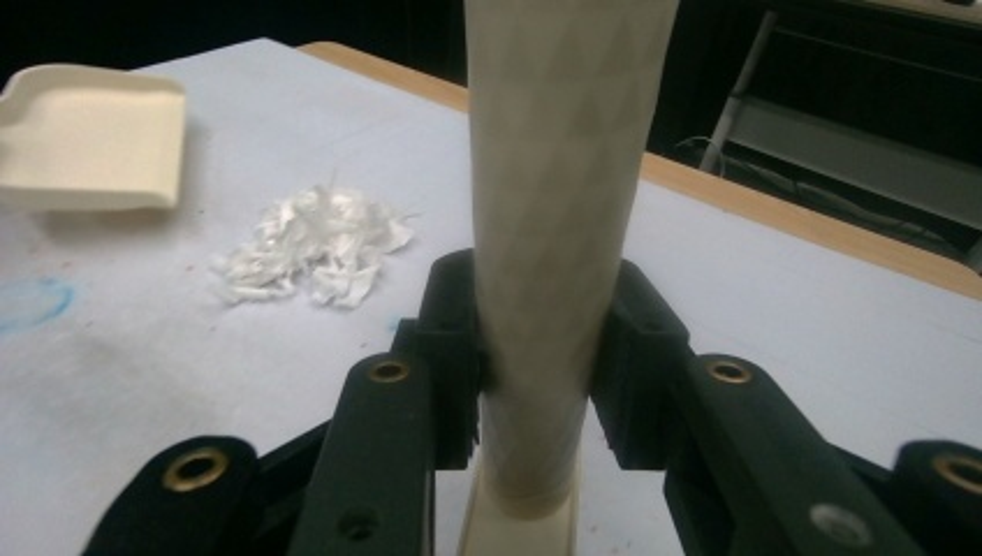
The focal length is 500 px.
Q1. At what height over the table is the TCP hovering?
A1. Roughly 13.8 cm

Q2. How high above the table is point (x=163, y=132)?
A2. Roughly 1.6 cm

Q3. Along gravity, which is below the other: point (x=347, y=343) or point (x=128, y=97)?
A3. Point (x=347, y=343)

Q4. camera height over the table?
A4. Roughly 21.8 cm

